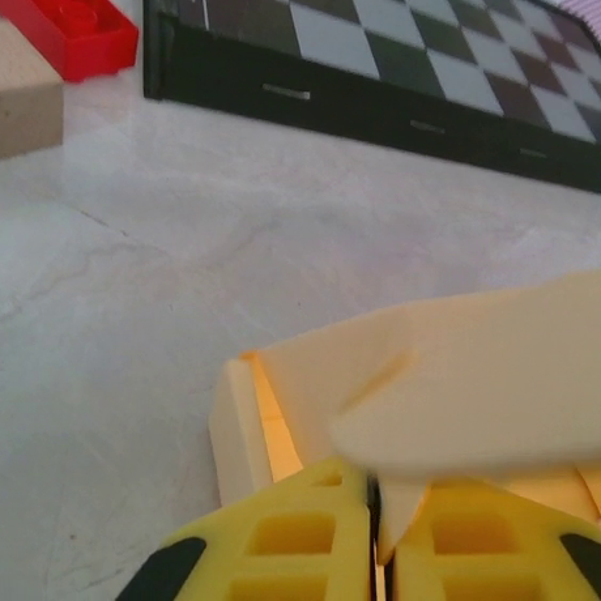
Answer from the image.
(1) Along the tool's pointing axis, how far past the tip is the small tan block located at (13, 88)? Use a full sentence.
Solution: Measured along the approach axis, the fingertips are short of the small tan block located at (13, 88) by 0.103 meters.
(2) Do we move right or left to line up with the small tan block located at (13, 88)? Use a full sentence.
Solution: From the hand's current position, the small tan block located at (13, 88) is to the left.
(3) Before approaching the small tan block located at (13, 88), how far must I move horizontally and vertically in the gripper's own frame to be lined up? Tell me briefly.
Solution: Go 0.114 meters to the left and 0.059 meters up.
